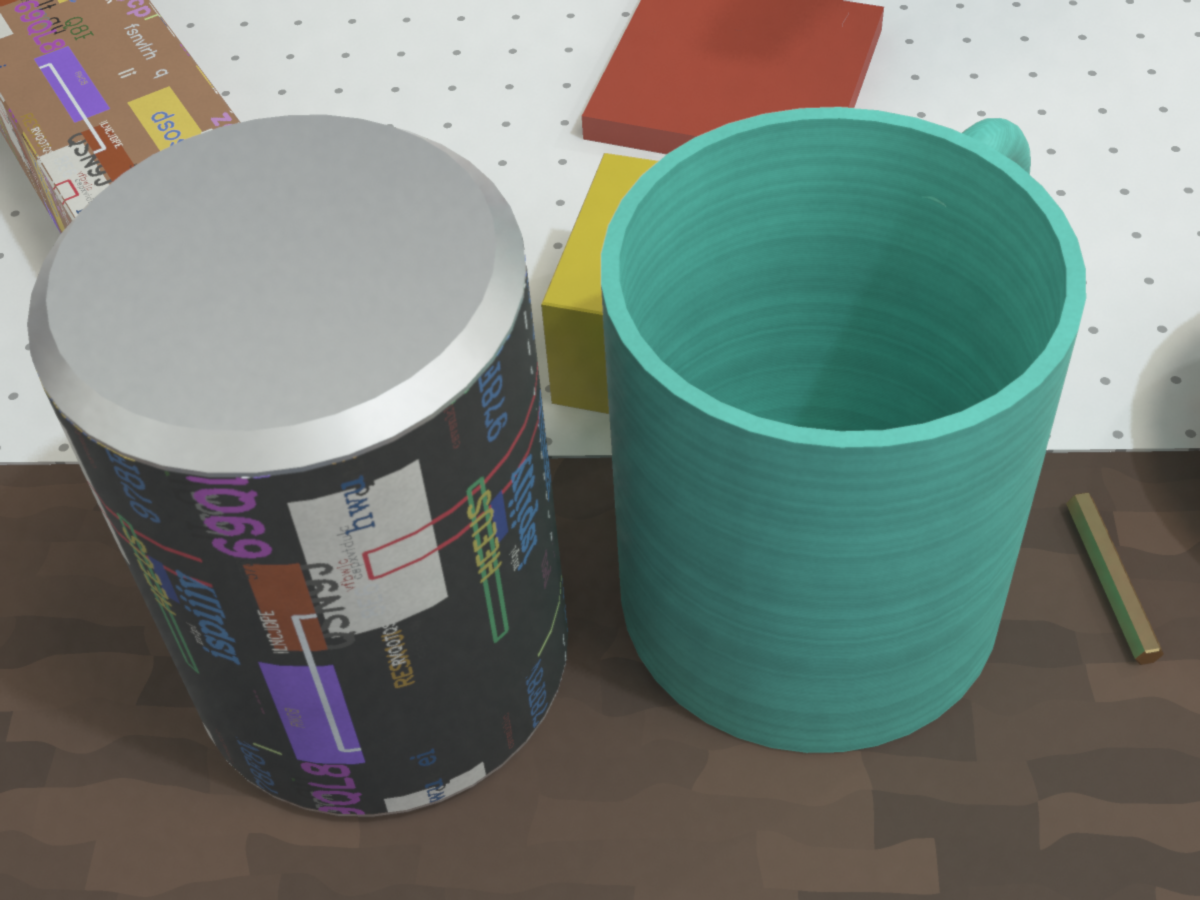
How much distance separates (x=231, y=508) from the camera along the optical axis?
22.2 cm

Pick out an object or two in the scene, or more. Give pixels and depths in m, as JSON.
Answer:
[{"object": "mug", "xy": [834, 332], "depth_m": 0.319}]

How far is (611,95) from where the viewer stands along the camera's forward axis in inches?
16.35

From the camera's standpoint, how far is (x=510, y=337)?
23.1cm

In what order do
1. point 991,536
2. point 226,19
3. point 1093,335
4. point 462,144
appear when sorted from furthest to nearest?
point 226,19, point 462,144, point 1093,335, point 991,536

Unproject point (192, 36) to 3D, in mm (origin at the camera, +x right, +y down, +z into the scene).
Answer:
(-115, -117, 453)

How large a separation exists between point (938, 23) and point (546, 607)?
9.28 inches

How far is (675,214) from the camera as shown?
28.0 centimetres

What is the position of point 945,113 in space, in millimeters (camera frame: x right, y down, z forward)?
(90, -87, 417)

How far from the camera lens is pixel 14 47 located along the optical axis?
15.46 inches

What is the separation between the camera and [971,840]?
0.290 metres

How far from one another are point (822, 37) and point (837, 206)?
149 millimetres

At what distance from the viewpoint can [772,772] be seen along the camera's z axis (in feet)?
0.987

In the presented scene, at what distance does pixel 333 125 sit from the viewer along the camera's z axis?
0.254 metres

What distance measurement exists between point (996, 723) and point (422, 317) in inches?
5.74

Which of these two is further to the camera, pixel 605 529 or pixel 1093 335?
pixel 1093 335

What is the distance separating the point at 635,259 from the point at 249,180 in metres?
0.066

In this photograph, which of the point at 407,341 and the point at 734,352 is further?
the point at 734,352
